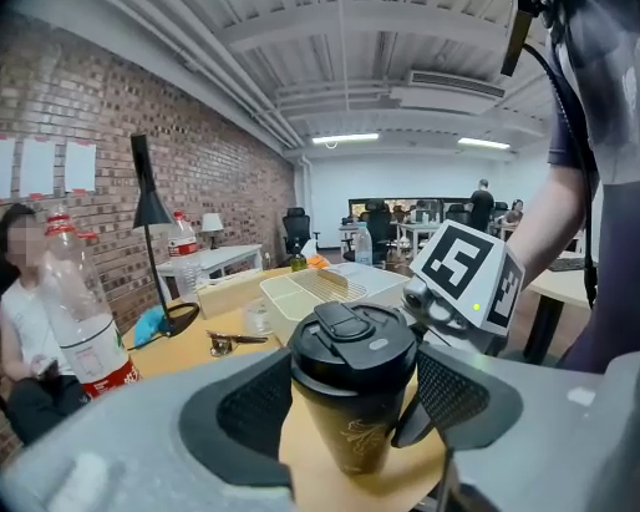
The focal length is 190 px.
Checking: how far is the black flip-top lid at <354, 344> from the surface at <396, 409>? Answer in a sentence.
The black flip-top lid at <354, 344> and the surface at <396, 409> are 2.4 inches apart.
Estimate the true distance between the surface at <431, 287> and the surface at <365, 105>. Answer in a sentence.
In the real scene, the surface at <431, 287> and the surface at <365, 105> are separated by 130.0 inches, point to point.
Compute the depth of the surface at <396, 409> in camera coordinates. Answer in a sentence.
In camera coordinates, the surface at <396, 409> has a depth of 3.7 inches.
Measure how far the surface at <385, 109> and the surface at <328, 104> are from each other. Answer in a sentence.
From the surface at <385, 109> to the surface at <328, 104> it is 34.7 inches.
